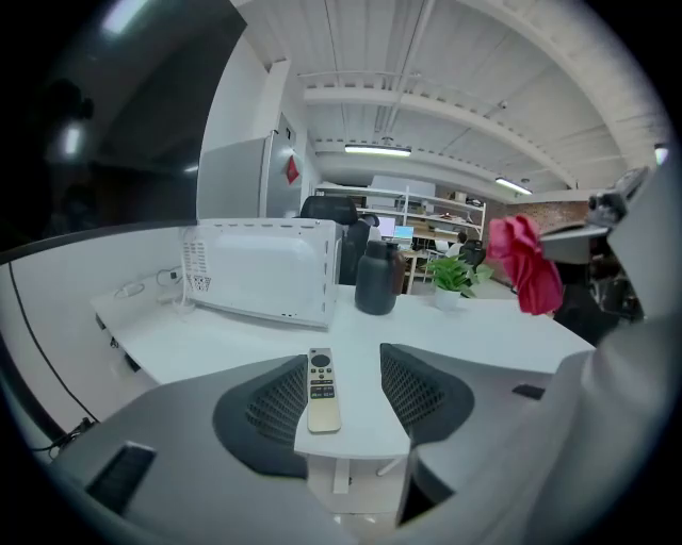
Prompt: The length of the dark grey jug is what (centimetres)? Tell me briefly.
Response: It's 21.9 centimeters long.

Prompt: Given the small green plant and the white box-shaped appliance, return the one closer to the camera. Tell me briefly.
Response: That would be the white box-shaped appliance.

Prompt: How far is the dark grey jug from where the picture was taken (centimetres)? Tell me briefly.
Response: Its depth is about 44.7 centimeters.

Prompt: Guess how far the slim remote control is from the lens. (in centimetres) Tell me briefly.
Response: The slim remote control sits about 21.2 centimeters away.

